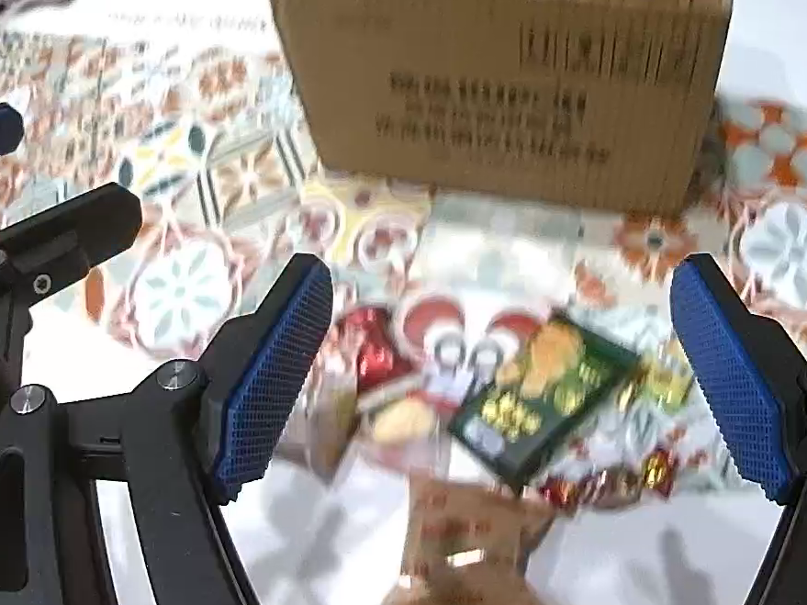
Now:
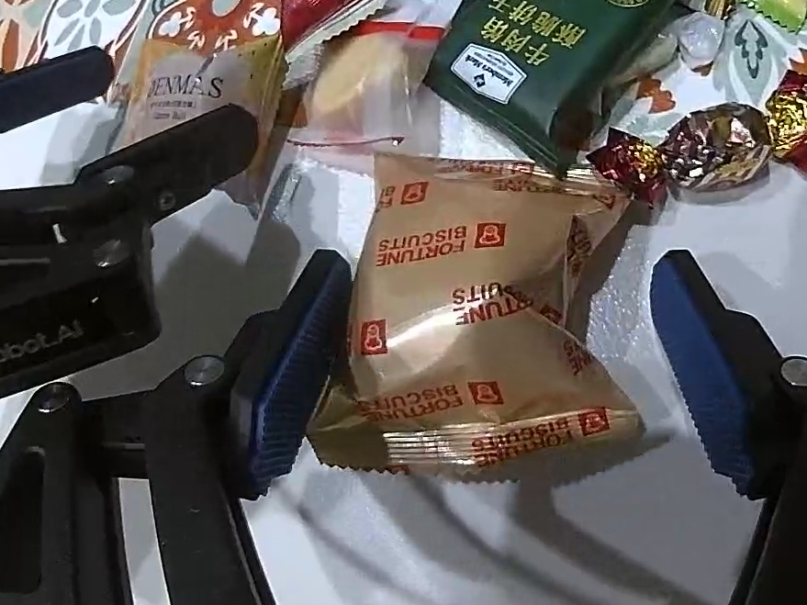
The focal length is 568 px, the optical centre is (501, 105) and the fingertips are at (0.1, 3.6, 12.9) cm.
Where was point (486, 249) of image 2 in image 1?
[479, 535]
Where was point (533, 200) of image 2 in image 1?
[505, 509]
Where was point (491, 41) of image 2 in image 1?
[487, 420]
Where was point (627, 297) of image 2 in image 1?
[549, 557]
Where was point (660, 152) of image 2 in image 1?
[576, 486]
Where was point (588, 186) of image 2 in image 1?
[532, 503]
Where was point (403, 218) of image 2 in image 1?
[431, 514]
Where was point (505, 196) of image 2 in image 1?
[489, 506]
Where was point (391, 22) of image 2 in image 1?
[426, 394]
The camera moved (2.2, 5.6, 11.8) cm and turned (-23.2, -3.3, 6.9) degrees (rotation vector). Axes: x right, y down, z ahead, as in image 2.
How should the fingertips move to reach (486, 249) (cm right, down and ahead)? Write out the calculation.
In image 1: (479, 535)
Lens distortion: too large to triangulate
Depth by eye ≈ 10.7 cm
Right of the camera = (x - centre x) * depth / focal length = (486 - 501) * 10.7 / 568 = -0.3 cm
Down from the camera = (y - centre y) * depth / focal length = (249 - 105) * 10.7 / 568 = 2.7 cm
Offset = (right, down, depth) - fingertips = (-0.3, 2.7, 10.7) - (0.1, 3.6, 12.9) = (-0.4, -0.9, -2.2) cm
If I closed now, would that point be between the fingertips? maybe
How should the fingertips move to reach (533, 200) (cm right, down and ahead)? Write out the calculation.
In image 1: (505, 509)
Lens distortion: too large to triangulate
Depth by eye ≈ 11.9 cm
Right of the camera = (x - centre x) * depth / focal length = (533 - 501) * 11.9 / 568 = 0.7 cm
Down from the camera = (y - centre y) * depth / focal length = (200 - 105) * 11.9 / 568 = 2.0 cm
Offset = (right, down, depth) - fingertips = (0.7, 2.0, 11.9) - (0.1, 3.6, 12.9) = (0.6, -1.6, -1.0) cm
If I closed now, would that point be between the fingertips? no
